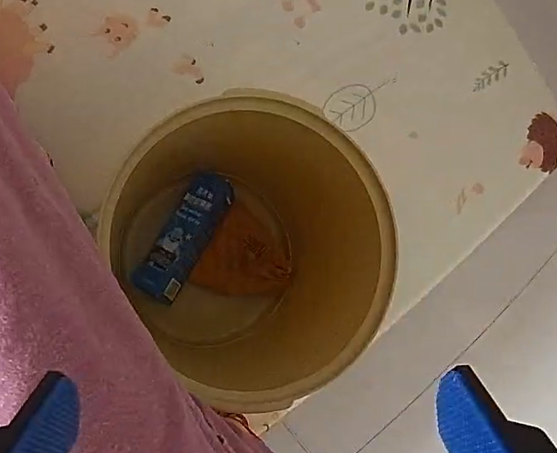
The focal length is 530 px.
Comparing the surface at (x=139, y=172) and the surface at (x=331, y=438), the more distant object is the surface at (x=331, y=438).
The real-world distance between the surface at (x=197, y=317) and the surface at (x=224, y=195) is approximately 17 cm.
Along the camera's viewing axis, the surface at (x=335, y=324) is 55 cm out.
The depth of the surface at (x=224, y=195) is 69 cm.
The camera sees the surface at (x=545, y=165) at a depth of 92 cm.
Measured from the camera, the surface at (x=197, y=317) is 69 cm away.
The surface at (x=545, y=165) lies at a distance from the surface at (x=335, y=324) of about 63 cm.
